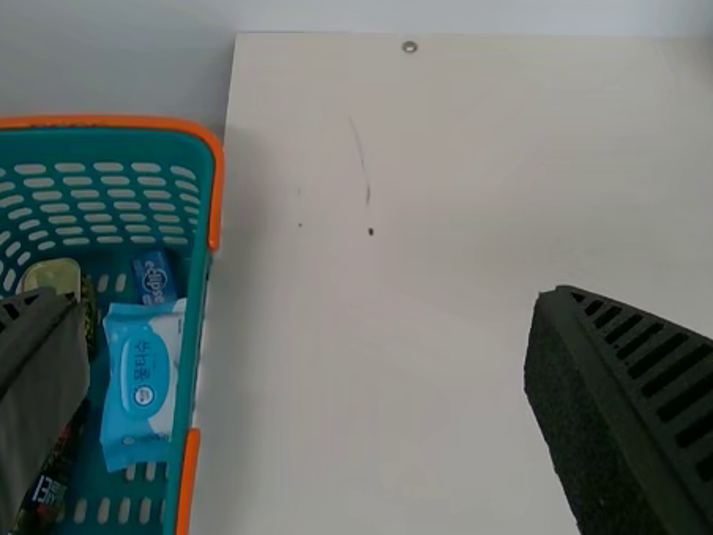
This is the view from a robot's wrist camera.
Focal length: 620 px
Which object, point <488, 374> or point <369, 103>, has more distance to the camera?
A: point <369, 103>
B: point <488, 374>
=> A
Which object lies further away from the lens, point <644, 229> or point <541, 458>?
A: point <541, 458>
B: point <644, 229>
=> B
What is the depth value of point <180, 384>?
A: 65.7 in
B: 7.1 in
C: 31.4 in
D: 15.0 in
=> D
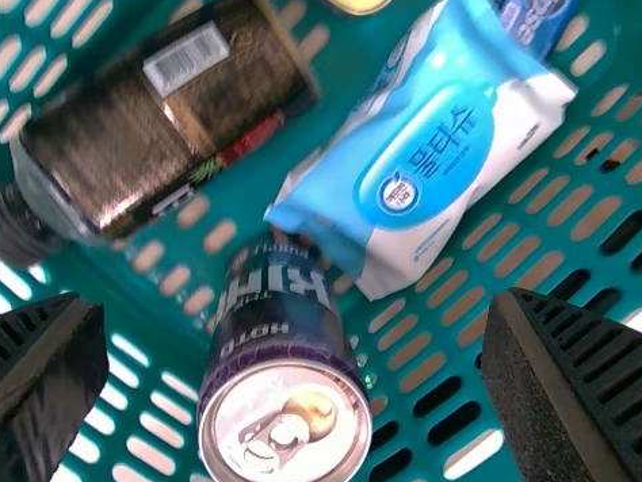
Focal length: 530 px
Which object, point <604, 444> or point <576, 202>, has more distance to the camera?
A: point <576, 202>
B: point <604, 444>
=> A
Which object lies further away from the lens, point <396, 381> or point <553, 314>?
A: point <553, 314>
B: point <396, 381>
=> B
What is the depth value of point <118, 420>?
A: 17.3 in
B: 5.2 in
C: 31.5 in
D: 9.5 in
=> D
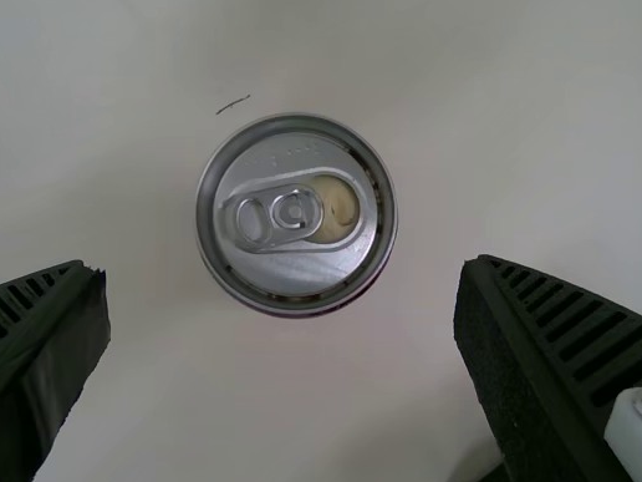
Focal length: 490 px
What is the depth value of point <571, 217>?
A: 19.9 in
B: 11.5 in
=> B
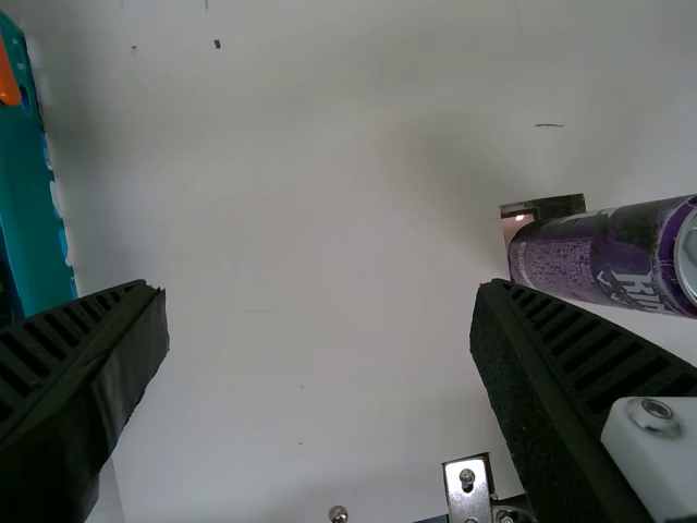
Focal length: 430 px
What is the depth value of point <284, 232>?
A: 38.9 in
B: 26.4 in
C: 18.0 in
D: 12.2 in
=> D
